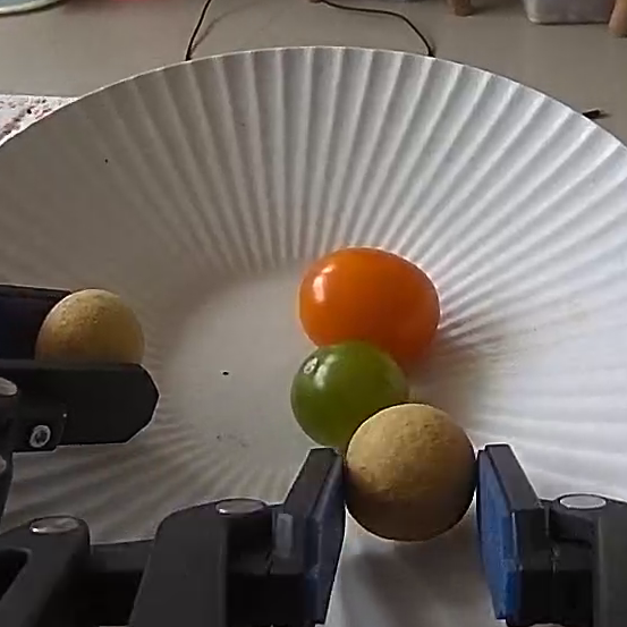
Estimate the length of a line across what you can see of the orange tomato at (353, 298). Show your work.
True span ≈ 3.5 cm
Opposite edges: (301, 285), (438, 319)
Span in the image = √((438 − 301)² + (319 − 285)²) = 141 px
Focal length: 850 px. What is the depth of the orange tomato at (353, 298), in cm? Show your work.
Depth = focal length × true span ÷ span in the image = 850 × 3.5 ÷ 141 = 21.1 cm
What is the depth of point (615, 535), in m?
0.089
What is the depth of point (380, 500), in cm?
13.6
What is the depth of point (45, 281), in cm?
21.6
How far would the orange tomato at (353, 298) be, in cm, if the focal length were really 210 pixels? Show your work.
Depth = focal length × true span ÷ span in the image = 210 × 3.5 ÷ 141 = 5.2 cm
